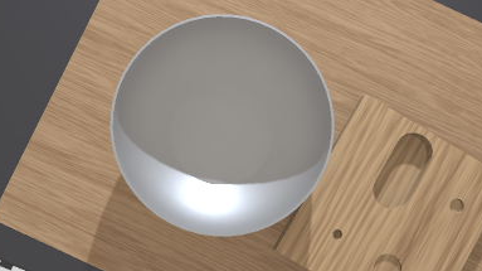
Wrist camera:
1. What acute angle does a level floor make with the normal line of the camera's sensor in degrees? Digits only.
81
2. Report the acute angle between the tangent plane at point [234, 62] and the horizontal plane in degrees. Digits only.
38
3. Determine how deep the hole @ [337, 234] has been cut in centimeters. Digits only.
0.9
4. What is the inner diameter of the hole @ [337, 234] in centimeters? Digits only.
0.9
